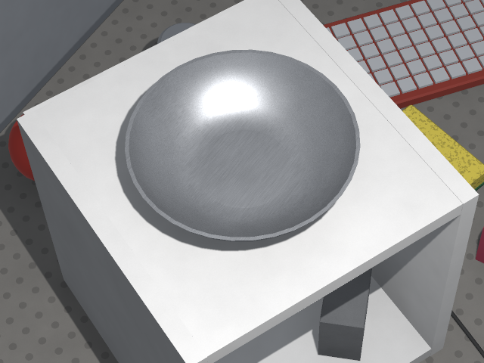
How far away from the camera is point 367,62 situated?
135.5 centimetres

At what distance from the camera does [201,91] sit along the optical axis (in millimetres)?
1001

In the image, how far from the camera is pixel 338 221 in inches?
37.54

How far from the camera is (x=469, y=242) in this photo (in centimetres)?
124.5

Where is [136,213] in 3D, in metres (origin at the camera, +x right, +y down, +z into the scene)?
(-0.081, 0.025, 0.963)

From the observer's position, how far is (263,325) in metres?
0.911

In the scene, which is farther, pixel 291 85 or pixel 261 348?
pixel 261 348

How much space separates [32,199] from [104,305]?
0.240m

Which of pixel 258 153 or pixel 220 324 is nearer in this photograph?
pixel 220 324

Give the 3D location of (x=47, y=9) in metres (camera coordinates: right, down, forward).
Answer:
(-0.249, -0.220, 1.608)

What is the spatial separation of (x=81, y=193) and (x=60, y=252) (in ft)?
0.678

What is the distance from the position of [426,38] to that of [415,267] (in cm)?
35.7

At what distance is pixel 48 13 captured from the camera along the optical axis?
1617 mm

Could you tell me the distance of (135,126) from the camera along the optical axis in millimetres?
963

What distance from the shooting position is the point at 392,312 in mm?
1186

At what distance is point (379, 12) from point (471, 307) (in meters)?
0.370

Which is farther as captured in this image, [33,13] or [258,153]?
[33,13]
